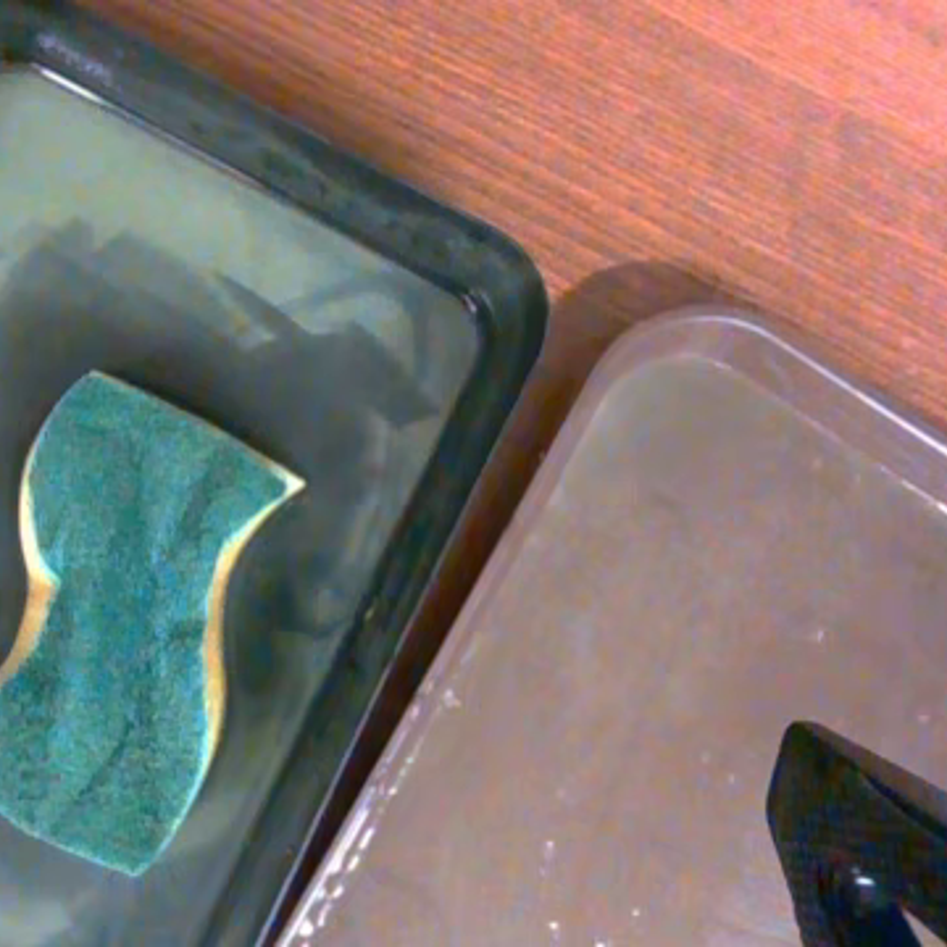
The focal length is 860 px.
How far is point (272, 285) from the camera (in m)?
0.261
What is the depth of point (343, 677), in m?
0.256
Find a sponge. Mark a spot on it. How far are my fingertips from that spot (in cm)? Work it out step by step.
Where the fingertips would meet: pixel (349, 777), depth ≈ 9.5 cm
Sponge: pixel (77, 745), depth ≈ 21.7 cm
Forward = object depth − fingertip depth = 21.7 − 9.5 = 12.2 cm
Right of the fingertips ≈ -7.0 cm
Down from the fingertips ≈ 3.5 cm
Distance = √(forward² + right² + down²) = √(12.2² + (-7.0)² + 3.5²) = 14.5 cm
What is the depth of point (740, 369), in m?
0.285
